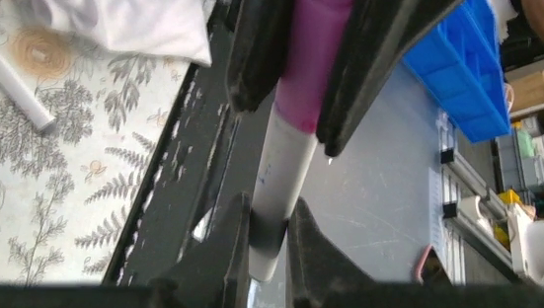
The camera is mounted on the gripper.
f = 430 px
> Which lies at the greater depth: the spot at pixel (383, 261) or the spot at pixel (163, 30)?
the spot at pixel (383, 261)
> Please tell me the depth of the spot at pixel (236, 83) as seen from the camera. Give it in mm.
76 millimeters
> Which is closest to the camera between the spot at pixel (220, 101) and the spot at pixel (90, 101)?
the spot at pixel (90, 101)
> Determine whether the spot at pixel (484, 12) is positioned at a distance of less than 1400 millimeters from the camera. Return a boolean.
true
